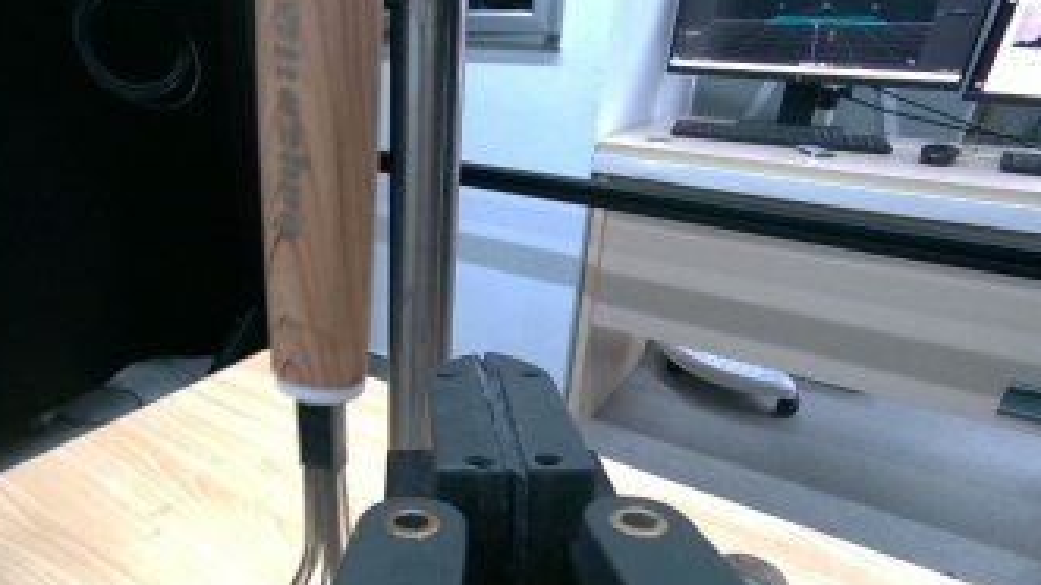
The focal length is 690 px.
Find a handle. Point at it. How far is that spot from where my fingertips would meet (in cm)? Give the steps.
Where the fingertips would meet: at (477, 407), depth ≈ 11.2 cm
Handle: at (319, 26), depth ≈ 11.2 cm
Forward = object depth - fingertip depth = 11.2 - 11.2 = 0.0 cm
Right of the fingertips ≈ -2.6 cm
Down from the fingertips ≈ -6.3 cm
Straight-line distance = √(forward² + right² + down²) = √(0.0² + (-2.6)² + (-6.3)²) = 6.8 cm
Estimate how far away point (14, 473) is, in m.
0.579
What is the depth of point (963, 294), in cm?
118.2
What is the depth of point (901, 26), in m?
1.380
